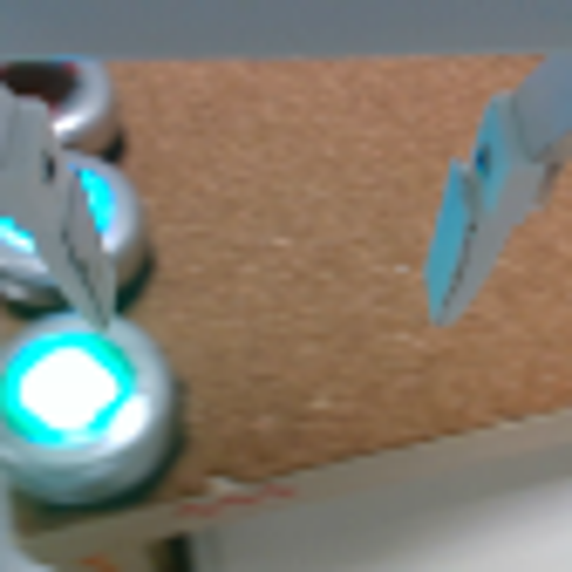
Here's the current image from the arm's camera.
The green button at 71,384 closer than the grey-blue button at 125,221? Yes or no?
Yes
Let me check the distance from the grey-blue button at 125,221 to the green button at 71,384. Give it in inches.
2.9 inches or so.
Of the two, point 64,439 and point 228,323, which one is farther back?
It's point 228,323.
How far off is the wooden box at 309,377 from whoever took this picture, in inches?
About 11.5 inches.
